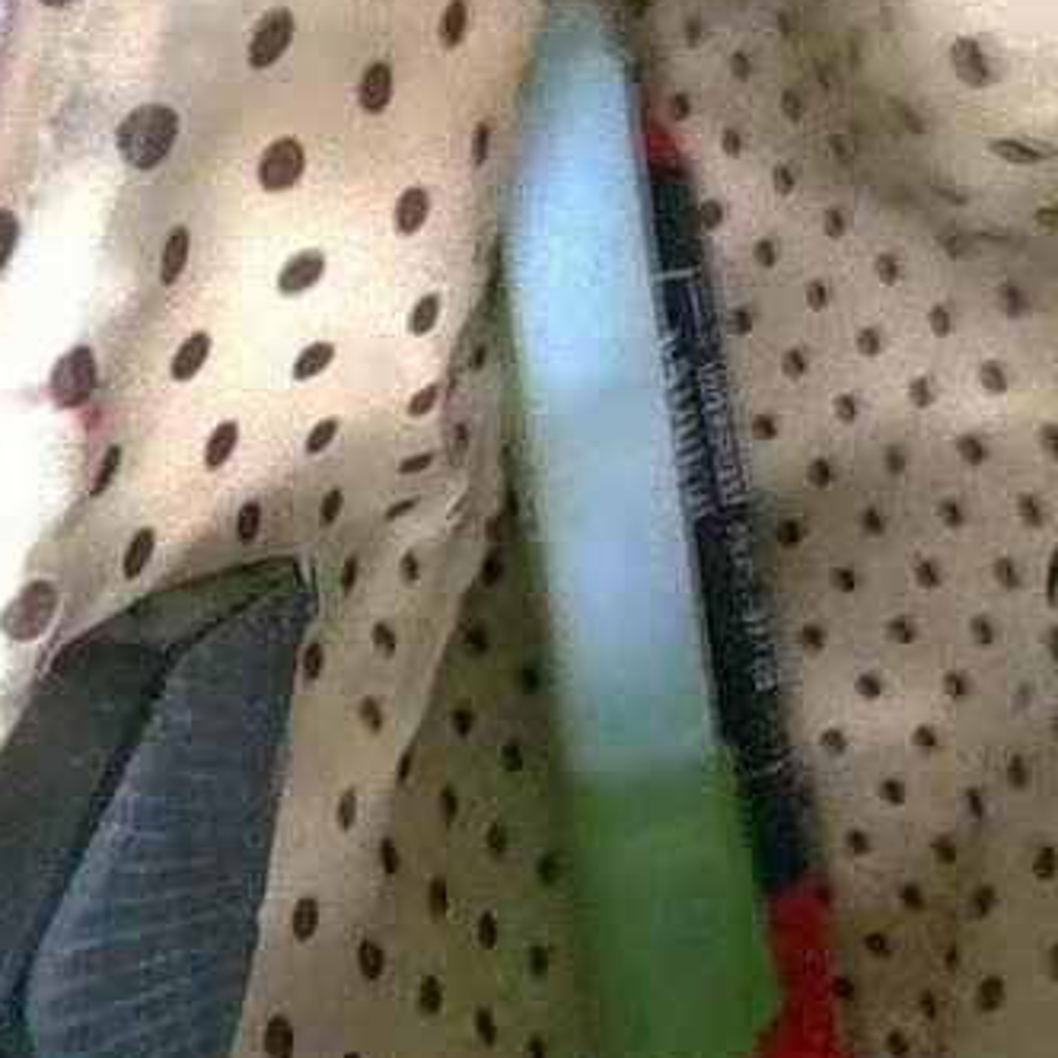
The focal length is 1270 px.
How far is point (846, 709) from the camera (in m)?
0.161
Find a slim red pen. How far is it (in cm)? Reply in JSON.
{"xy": [731, 712], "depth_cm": 15.2}
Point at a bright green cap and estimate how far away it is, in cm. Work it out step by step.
Pixel: (623, 686)
Endpoints: (541, 566), (692, 542)
Apparent size = √((692 − 541)² + (566 − 542)²) = 153 px
Actual size ≈ 1.7 cm
Distance from the camera = focal length × actual size ÷ apparent size = 1270 × 1.7 ÷ 153 = 14.1 cm
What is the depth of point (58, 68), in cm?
7.1
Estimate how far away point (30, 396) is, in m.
0.074
